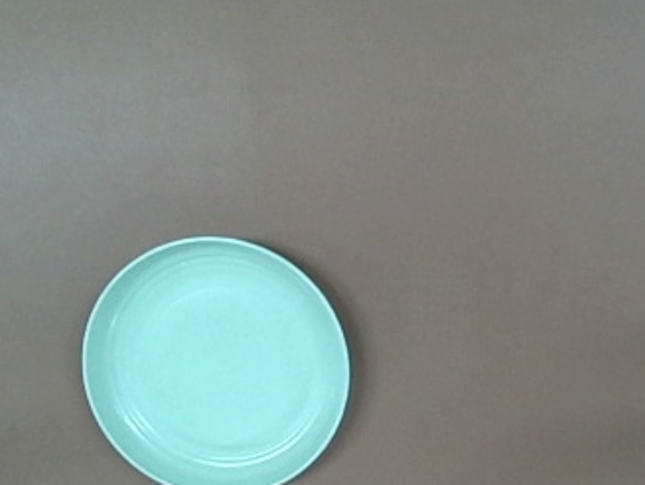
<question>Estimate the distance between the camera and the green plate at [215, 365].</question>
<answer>About 0.585m from the camera.</answer>
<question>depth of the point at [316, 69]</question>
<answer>Its depth is about 0.562m.</answer>
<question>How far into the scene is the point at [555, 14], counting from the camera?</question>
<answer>0.539m, roughly.</answer>
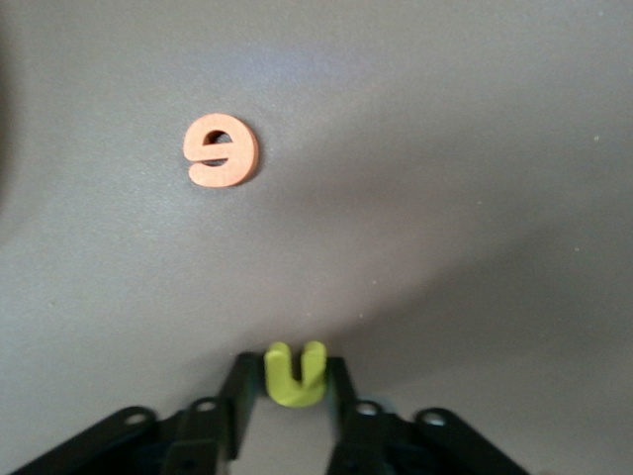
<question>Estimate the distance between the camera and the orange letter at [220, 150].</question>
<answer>About 0.135m from the camera.</answer>
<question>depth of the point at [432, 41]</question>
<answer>Its depth is about 0.134m.</answer>
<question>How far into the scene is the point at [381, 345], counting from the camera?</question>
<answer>0.154m, roughly.</answer>
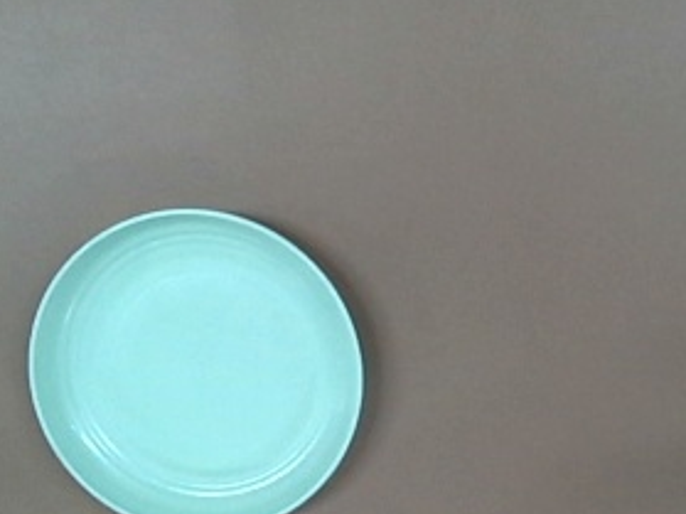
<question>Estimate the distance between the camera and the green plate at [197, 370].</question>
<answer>About 0.586m from the camera.</answer>
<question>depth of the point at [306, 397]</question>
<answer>Its depth is about 0.580m.</answer>
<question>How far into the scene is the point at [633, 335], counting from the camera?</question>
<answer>0.560m, roughly.</answer>
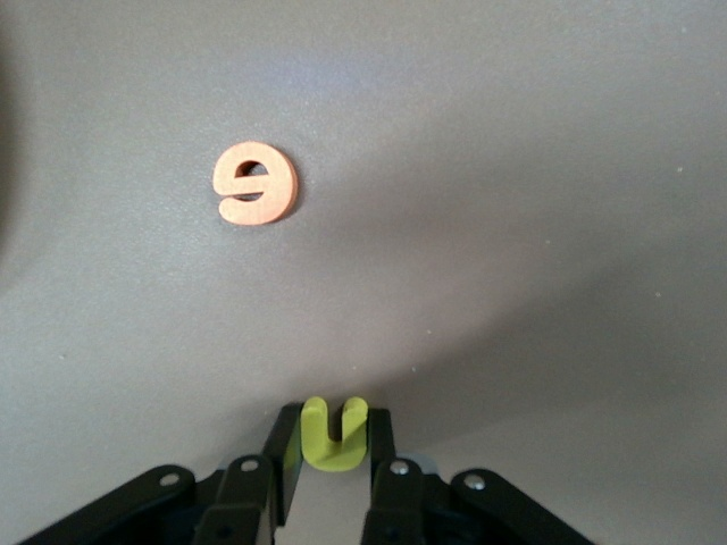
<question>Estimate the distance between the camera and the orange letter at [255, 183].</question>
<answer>About 0.137m from the camera.</answer>
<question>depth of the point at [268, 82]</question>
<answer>Its depth is about 0.140m.</answer>
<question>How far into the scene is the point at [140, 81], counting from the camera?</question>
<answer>0.142m, roughly.</answer>
